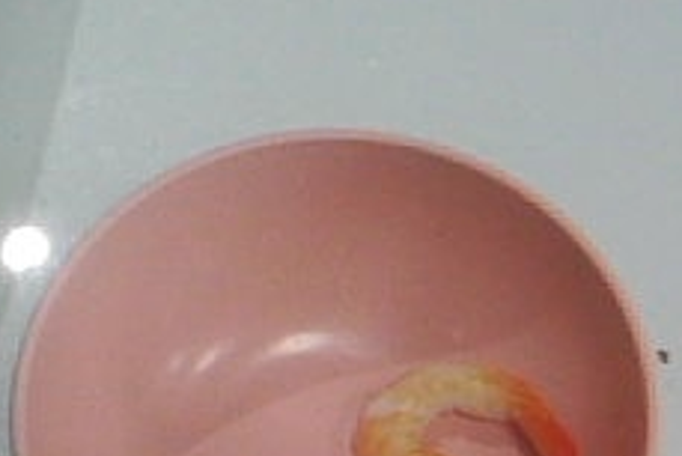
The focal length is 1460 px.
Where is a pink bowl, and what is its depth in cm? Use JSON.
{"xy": [215, 332], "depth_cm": 35.2}
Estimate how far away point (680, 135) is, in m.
0.407
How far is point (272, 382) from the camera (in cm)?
35.8
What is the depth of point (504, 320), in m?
0.346
